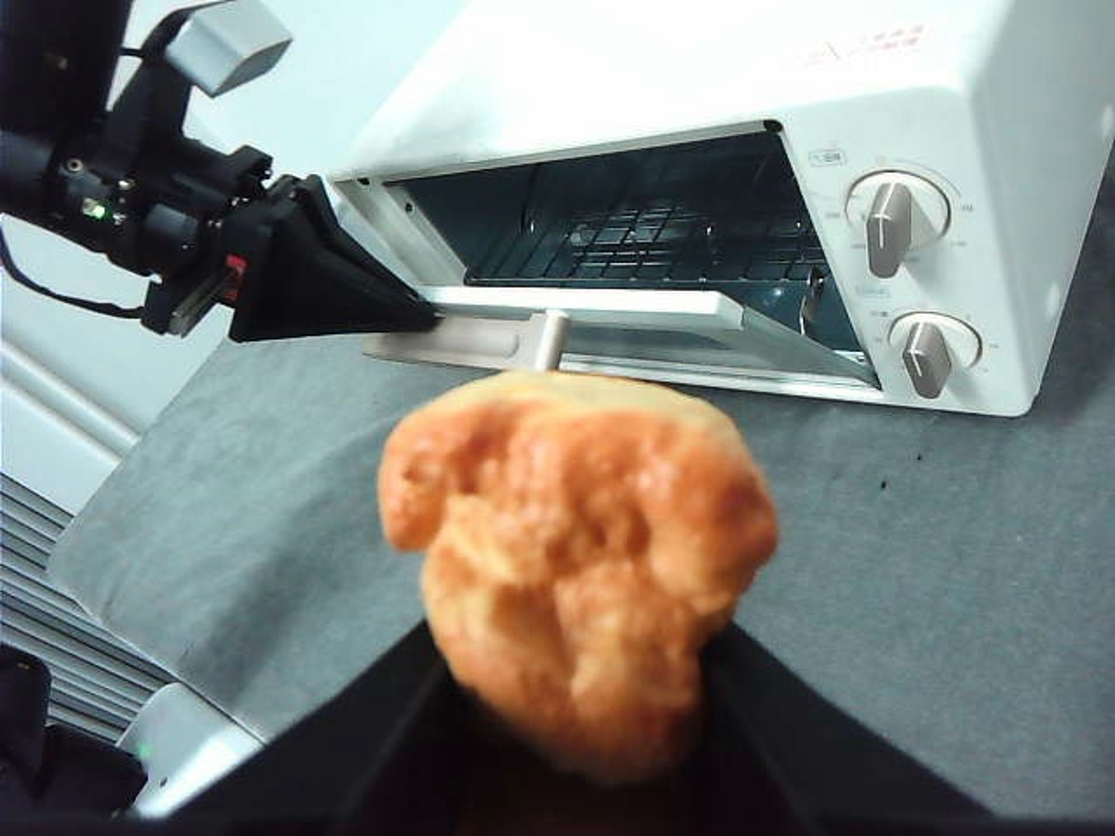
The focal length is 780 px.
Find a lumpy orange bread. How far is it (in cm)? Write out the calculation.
Position in the image: (579, 565)
Endpoints: (381, 467), (722, 626)
Apparent span = √((722 - 381)² + (626 - 467)²) = 376 px
Actual span ≈ 4.3 cm
Depth = focal length × actual span / apparent span = 780 × 4.3 / 376 = 8.9 cm
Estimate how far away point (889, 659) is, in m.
0.35
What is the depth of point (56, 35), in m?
0.31
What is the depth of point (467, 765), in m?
0.10
